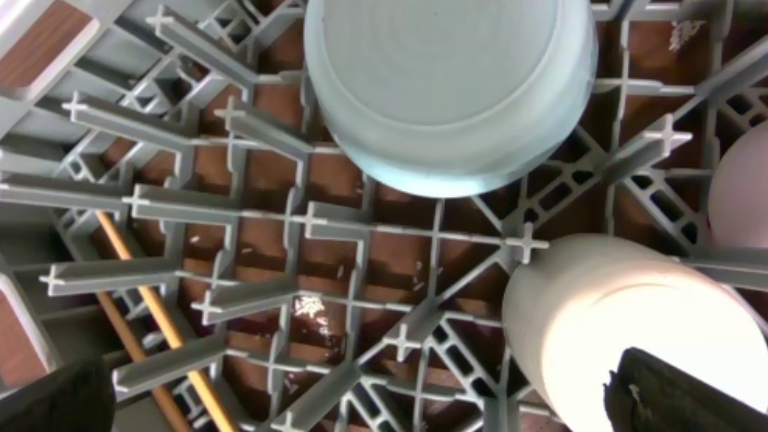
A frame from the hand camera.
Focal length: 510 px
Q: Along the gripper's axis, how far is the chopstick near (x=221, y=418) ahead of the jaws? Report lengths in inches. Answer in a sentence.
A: In the gripper's forward direction, the gap from the tips to the chopstick near (x=221, y=418) measures 4.7 in.
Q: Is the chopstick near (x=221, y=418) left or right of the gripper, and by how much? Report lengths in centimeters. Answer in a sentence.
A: Taken left-right from the claw, the chopstick near (x=221, y=418) is located 6.9 cm left.
